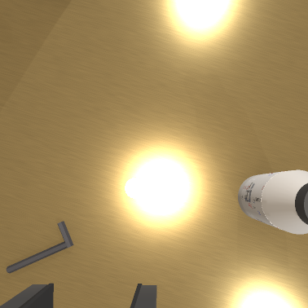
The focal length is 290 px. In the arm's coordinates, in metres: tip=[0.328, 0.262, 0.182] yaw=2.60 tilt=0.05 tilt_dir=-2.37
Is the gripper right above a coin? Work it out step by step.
Coin: at (135, 187)
Where the gripper would land: (144, 225)
Error right in the image ≈ -0.009 m
Error up in the image ≈ 0.039 m
Image right, in the arm's axes = (cos(yaw), sin(yaw)) = (cos(2.60), sin(2.60)) = (-0.857, 0.516)
Image up, in the arm's axes = (-sin(yaw), cos(yaw)) = (-0.516, -0.857)
Move = error right × image right + error up × image up = -0.009 × (-0.857, 0.516) + 0.039 × (-0.516, -0.857) = (-0.012, -0.038) m
New position = tip + move = (0.328, 0.262) + (-0.012, -0.038) = (0.316, 0.224) m
Length of the move = √((-0.012)² + (-0.038)²) = 0.040 m
Lined up (within 0.02 m)? 0.040 ≥ 0.02, so no
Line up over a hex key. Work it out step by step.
Hex key: at (45, 253)
Where the gripper would land: (144, 225)
Error right in the image ≈ -0.099 m
Error up in the image ≈ -0.027 m
Image right, in the arm's axes = (cos(yaw), sin(yaw)) = (cos(2.60), sin(2.60)) = (-0.857, 0.516)
Image up, in the arm's axes = (-sin(yaw), cos(yaw)) = (-0.516, -0.857)
Move = error right × image right + error up × image up = -0.099 × (-0.857, 0.516) + (-0.027) × (-0.516, -0.857) = (0.099, -0.028) m
New position = tip + move = (0.328, 0.262) + (0.099, -0.028) = (0.427, 0.234) m
Length of the move = √(0.099² + (-0.028)²) = 0.103 m
Lined up to begin with (within 0.02 m)? 0.103 ≥ 0.02, so no
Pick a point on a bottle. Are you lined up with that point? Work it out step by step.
Bottle: at (296, 201)
Where the gripper would land: (144, 225)
Error right in the image ≈ 0.107 m
Error up in the image ≈ 0.031 m
Image right, in the arm's axes = (cos(yaw), sin(yaw)) = (cos(2.60), sin(2.60)) = (-0.857, 0.516)
Image up, in the arm's axes = (-sin(yaw), cos(yaw)) = (-0.516, -0.857)
Move = error right × image right + error up × image up = 0.107 × (-0.857, 0.516) + 0.031 × (-0.516, -0.857) = (-0.108, 0.029) m
New position = tip + move = (0.328, 0.262) + (-0.108, 0.029) = (0.220, 0.291) m
Length of the move = √((-0.108)² + 0.029²) = 0.112 m
Lined up (within 0.02 m)? 0.112 ≥ 0.02, so no
